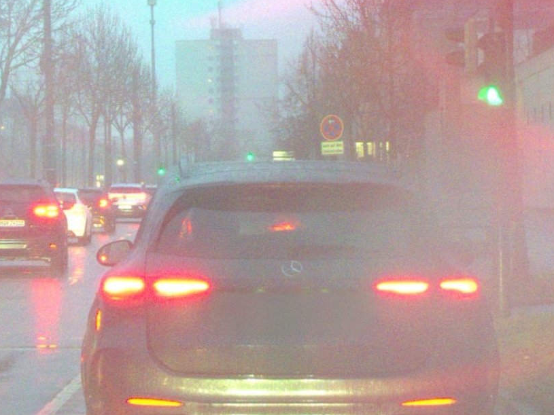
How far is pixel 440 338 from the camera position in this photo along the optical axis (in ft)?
31.4

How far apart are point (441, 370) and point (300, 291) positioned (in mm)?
664

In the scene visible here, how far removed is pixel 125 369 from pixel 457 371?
1366 mm

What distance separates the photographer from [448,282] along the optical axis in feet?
31.4

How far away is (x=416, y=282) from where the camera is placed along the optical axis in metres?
9.55

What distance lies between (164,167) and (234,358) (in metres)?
0.83

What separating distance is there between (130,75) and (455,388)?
1848mm

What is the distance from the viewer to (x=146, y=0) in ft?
31.4

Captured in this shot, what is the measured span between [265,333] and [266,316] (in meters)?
0.07

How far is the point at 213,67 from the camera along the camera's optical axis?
9.62 m

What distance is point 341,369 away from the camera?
9578 mm

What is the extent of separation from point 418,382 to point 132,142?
5.02 ft

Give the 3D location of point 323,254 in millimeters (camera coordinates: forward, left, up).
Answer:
(9583, -189, -191)

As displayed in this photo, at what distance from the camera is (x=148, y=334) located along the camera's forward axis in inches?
375

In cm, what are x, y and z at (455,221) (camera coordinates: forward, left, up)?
(955, -74, -6)

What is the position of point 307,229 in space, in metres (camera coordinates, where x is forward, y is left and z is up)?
(9.60, -0.13, -0.09)

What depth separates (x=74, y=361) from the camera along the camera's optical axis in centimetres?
959

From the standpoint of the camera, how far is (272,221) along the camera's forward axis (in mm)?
9580
